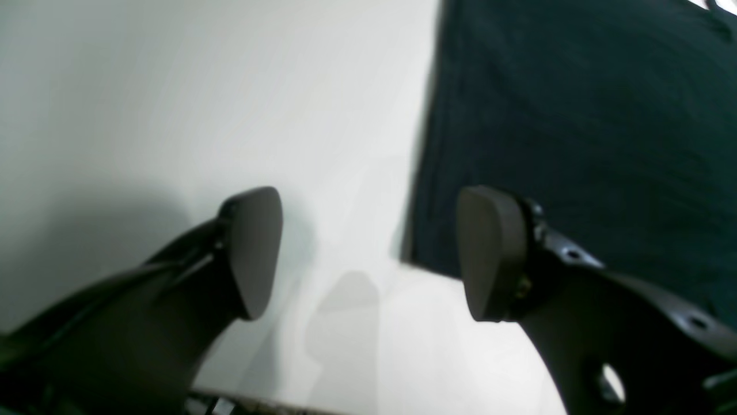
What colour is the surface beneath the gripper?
White
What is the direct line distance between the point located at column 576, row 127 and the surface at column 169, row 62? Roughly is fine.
Just about 29 cm.
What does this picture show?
A robot gripper's two dark fingers are held open over a white surface with a dark piece of fabric lying on it.
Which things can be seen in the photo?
Two gripper fingers, a dark cloth and a white tabletop.
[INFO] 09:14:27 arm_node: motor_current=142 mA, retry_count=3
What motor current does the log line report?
142 mA
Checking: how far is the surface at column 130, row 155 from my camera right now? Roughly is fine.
It's about 16 cm away.
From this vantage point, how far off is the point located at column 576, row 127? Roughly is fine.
About 25 cm.
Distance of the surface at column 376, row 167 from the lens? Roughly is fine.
The depth is 20 cm.
